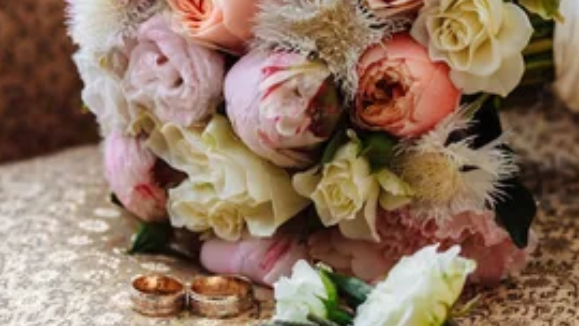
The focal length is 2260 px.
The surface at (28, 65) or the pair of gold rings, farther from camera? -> The surface at (28, 65).
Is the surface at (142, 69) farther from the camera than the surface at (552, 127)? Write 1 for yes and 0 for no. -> 0
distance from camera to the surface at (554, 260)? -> 85.4 cm.
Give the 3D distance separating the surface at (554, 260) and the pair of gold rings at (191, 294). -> 14.0 cm.
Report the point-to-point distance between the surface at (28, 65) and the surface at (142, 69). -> 22.0 cm.
